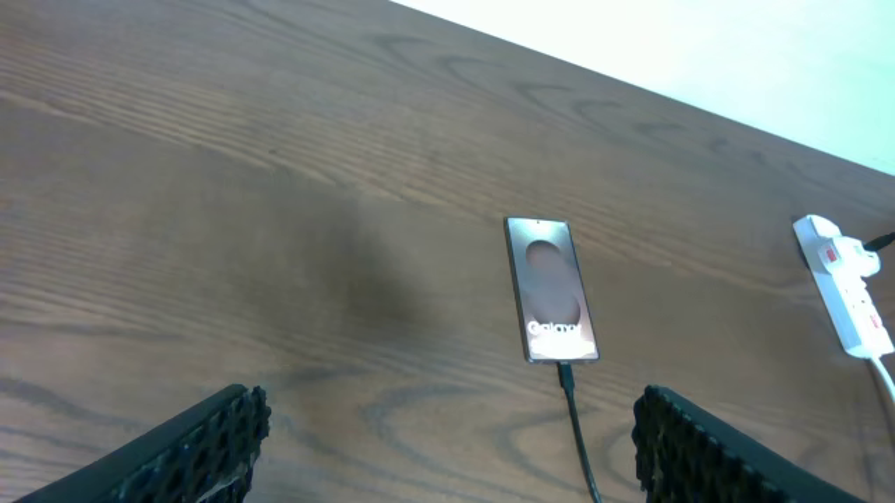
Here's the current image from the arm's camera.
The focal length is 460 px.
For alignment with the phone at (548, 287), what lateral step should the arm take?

right 10.1 cm

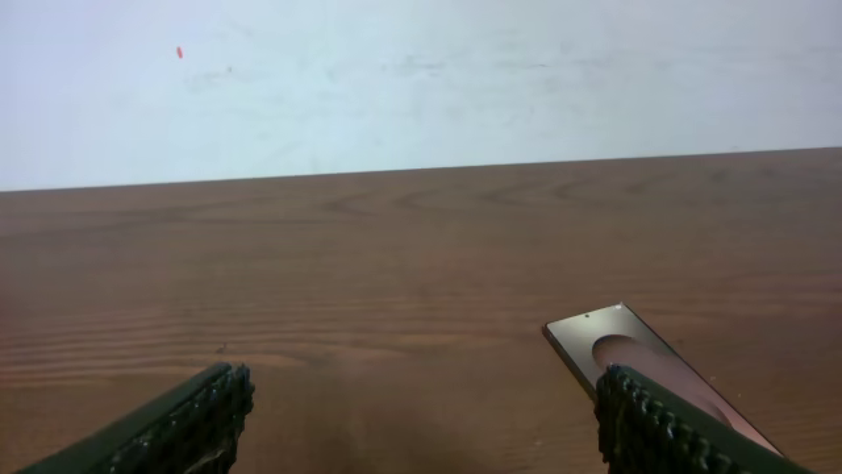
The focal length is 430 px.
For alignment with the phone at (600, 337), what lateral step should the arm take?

right 13.6 cm

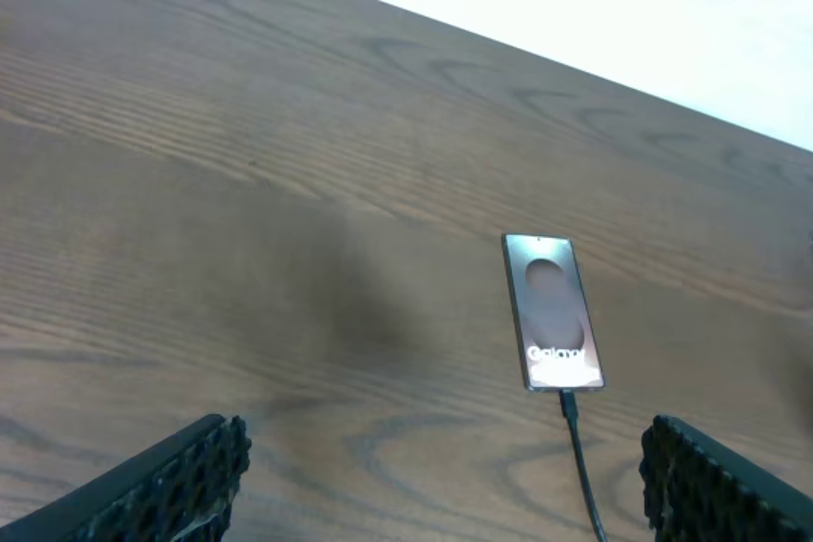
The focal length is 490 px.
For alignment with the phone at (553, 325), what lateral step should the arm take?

right 10.2 cm

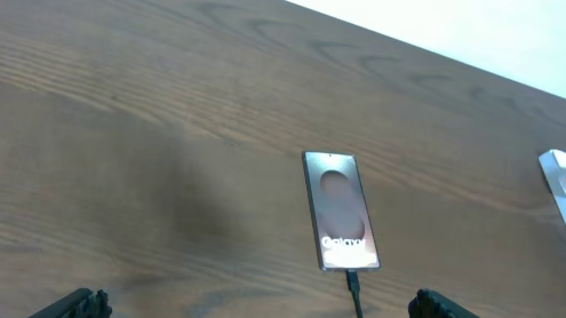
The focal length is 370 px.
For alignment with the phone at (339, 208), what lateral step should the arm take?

right 10.1 cm

